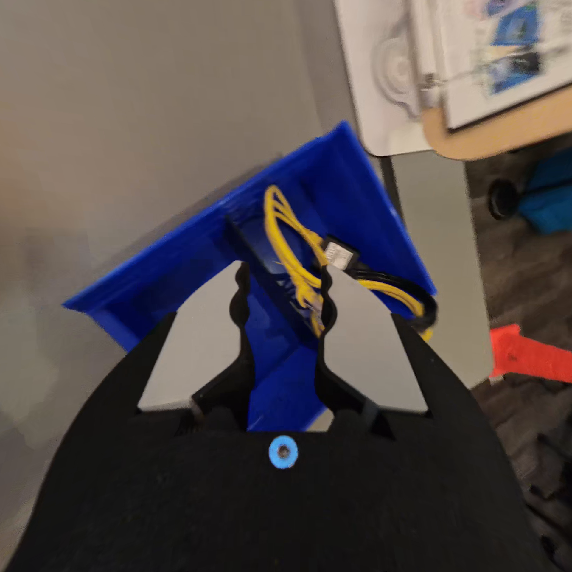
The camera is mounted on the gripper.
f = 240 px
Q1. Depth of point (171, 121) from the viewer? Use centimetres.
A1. approximately 26.9 centimeters

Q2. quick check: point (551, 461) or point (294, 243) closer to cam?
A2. point (294, 243)

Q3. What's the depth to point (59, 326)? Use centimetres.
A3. approximately 24.5 centimeters

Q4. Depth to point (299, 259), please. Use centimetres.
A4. approximately 32.8 centimeters

